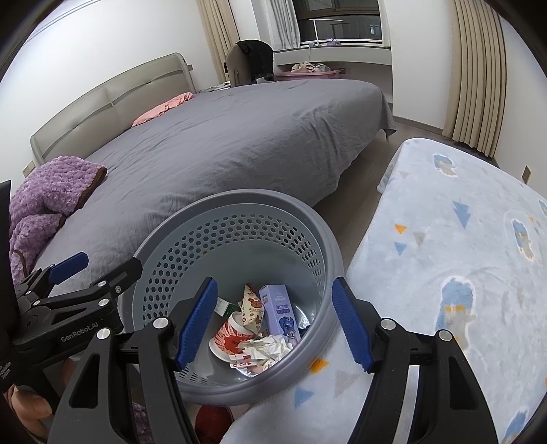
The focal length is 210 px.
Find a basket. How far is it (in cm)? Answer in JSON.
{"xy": [259, 238], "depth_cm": 33.6}
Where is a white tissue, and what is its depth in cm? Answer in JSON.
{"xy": [268, 350], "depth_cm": 30.3}
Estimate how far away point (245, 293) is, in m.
0.39
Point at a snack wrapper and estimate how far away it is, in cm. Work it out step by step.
Pixel: (251, 307)
Endpoints: (241, 308), (264, 311)
Apparent size = sqrt((264 - 241)**2 + (311 - 308)**2) = 23 px
True size ~ 4.1 cm
Distance from the camera = focal length * true size / apparent size = 210 * 4.1 / 23 = 37.4 cm
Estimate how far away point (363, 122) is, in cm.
74.6
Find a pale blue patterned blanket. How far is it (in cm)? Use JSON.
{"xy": [451, 253], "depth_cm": 17.9}
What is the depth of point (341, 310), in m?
0.10
